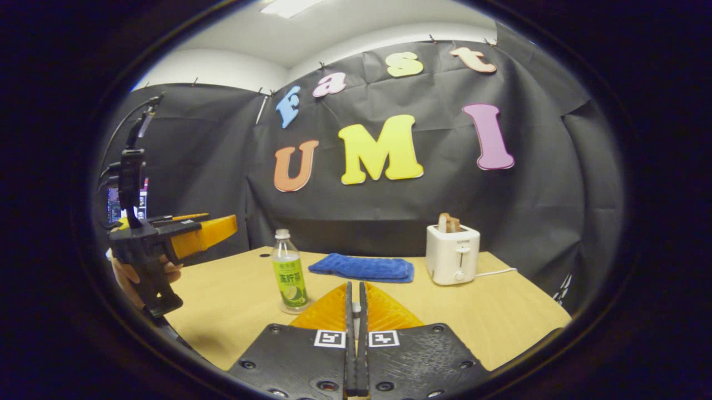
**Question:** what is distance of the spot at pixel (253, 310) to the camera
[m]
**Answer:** Maybe 0.287m.

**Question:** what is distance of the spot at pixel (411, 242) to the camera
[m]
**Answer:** Maybe 0.617m.

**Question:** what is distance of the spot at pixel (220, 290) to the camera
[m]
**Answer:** Maybe 0.349m.

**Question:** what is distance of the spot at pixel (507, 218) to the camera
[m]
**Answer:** Maybe 0.456m.

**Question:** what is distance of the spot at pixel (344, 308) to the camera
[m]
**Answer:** Maybe 0.097m.

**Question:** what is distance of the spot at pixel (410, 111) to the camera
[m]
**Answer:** Maybe 0.626m.

